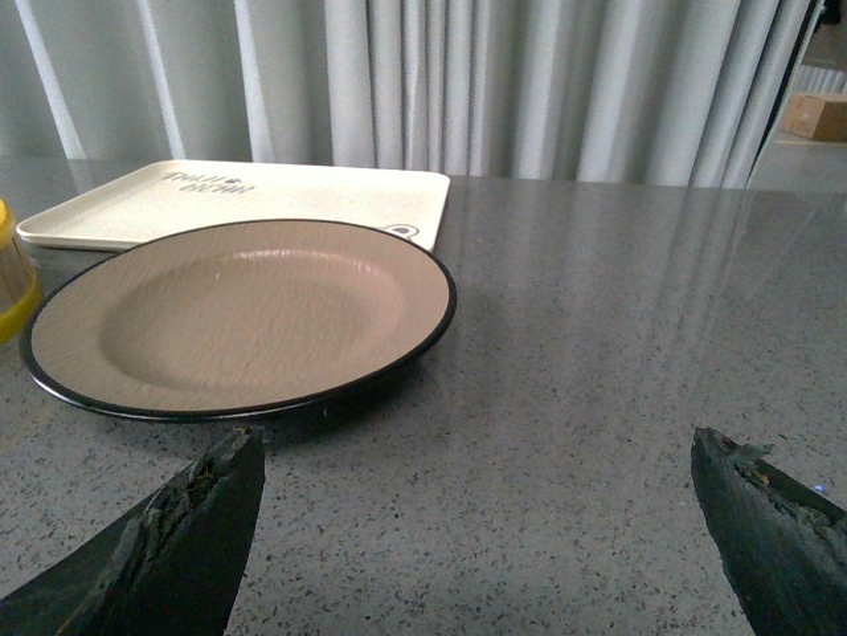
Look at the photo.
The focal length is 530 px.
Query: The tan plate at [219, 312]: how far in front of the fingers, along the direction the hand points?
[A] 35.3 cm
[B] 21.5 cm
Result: B
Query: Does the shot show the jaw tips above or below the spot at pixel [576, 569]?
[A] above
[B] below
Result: A
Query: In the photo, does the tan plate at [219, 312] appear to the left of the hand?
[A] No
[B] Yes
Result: B
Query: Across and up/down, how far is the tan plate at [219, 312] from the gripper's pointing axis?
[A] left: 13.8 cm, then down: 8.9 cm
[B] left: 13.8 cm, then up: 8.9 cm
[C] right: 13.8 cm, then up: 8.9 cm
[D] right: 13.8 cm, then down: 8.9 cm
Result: A
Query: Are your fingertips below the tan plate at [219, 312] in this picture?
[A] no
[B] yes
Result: B
